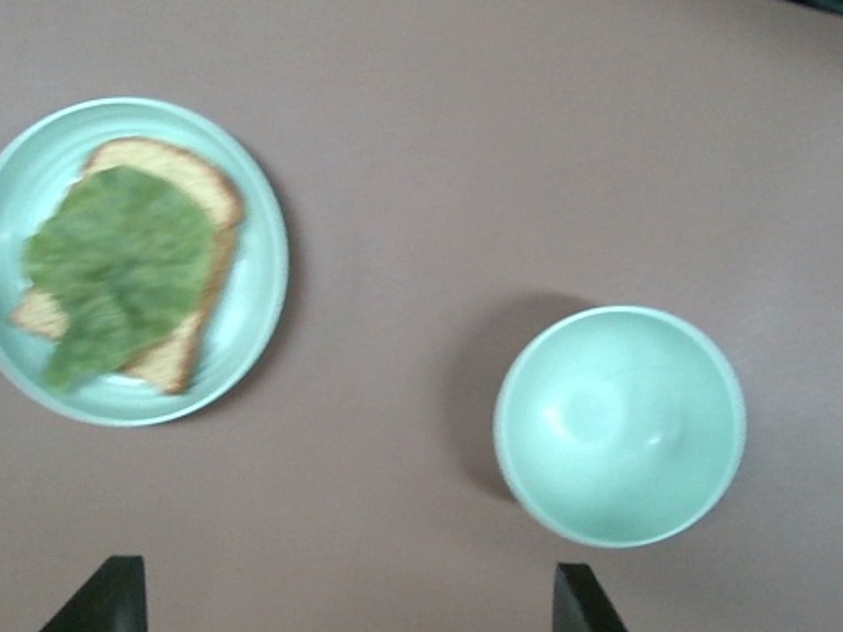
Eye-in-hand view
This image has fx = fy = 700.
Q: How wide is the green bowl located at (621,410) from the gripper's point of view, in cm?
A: 13.8 cm.
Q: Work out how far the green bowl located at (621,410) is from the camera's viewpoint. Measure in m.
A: 0.426 m.
